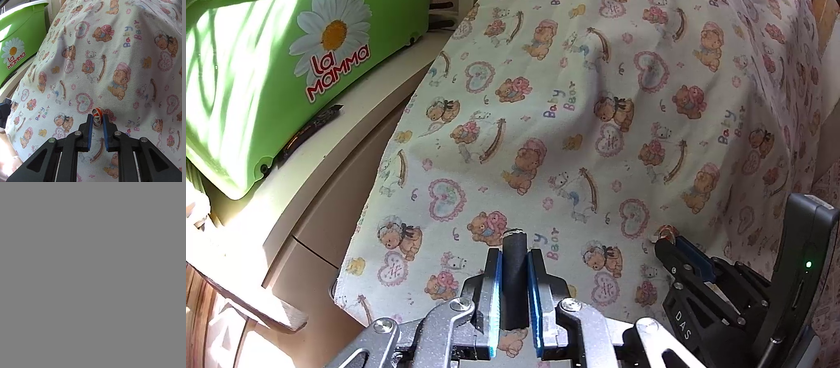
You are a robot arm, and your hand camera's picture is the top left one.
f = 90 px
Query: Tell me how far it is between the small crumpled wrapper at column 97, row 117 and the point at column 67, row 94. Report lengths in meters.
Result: 0.071 m
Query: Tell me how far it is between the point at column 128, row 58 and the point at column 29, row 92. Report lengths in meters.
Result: 0.225 m
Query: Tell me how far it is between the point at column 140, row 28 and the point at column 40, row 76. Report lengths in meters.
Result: 0.200 m
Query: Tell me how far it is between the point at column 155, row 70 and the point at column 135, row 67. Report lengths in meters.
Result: 0.032 m
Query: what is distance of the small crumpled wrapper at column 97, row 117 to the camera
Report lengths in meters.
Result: 0.121 m
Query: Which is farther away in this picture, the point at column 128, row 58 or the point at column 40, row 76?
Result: the point at column 40, row 76
